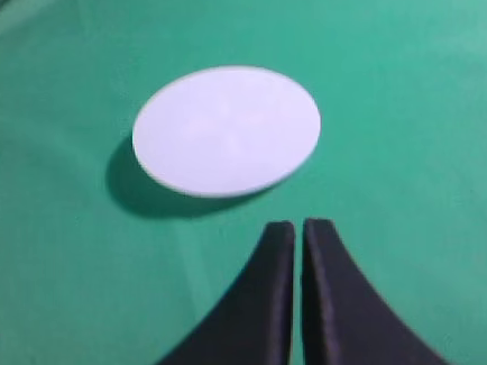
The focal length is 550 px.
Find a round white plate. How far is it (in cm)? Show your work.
Location: (227, 130)
Edges: (134, 131), (320, 131)
Size in pixels = 320 - 134 = 186 px
Real size ≈ 11.8 cm
Depth = focal length · real size / size in pixels = 550 · 11.8 / 186 = 34.9 cm
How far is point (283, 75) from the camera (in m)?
0.39
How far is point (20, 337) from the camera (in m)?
0.27
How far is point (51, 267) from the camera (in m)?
0.30
